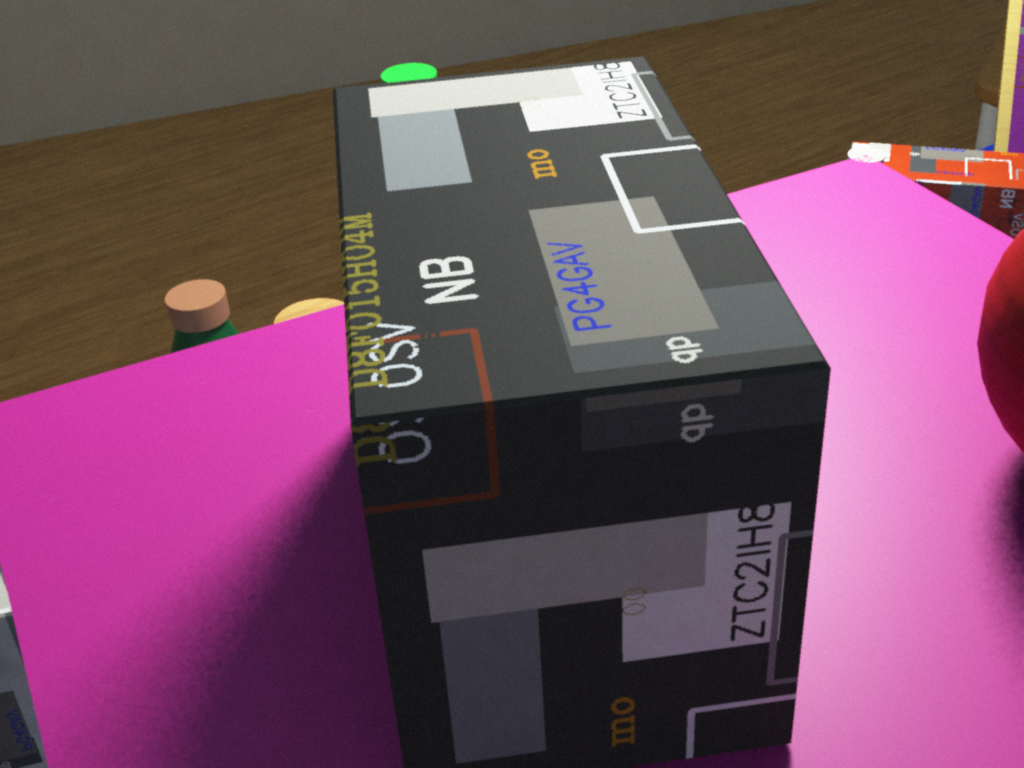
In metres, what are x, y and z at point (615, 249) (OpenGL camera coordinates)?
(0.016, 0.021, -0.199)

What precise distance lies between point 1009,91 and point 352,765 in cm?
88.7

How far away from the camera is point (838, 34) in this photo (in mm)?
3229

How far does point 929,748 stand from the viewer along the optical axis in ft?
0.70

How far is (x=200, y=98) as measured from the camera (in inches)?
119.45

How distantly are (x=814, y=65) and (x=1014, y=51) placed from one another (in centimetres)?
220.3

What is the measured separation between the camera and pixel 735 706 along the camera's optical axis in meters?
0.21

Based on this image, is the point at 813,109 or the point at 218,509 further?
the point at 813,109

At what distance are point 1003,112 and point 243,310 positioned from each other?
5.185ft

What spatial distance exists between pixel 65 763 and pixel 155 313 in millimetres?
2170

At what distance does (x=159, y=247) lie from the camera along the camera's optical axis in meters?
2.51

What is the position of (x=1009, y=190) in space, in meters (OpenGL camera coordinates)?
(0.240, 0.093, -0.630)

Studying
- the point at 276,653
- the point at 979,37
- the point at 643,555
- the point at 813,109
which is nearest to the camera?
the point at 643,555

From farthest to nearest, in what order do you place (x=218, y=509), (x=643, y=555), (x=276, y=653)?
(x=218, y=509) → (x=276, y=653) → (x=643, y=555)

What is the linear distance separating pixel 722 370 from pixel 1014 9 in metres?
0.90

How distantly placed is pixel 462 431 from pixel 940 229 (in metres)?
0.23

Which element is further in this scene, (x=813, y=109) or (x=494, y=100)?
(x=813, y=109)

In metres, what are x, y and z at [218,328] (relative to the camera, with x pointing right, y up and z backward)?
(-0.148, 0.028, -0.657)

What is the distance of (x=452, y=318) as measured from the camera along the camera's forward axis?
0.609 ft

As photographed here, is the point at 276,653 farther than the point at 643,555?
Yes

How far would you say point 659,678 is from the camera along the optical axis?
0.20 metres

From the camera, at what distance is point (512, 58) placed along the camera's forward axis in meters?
3.21

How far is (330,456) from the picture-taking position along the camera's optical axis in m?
0.29
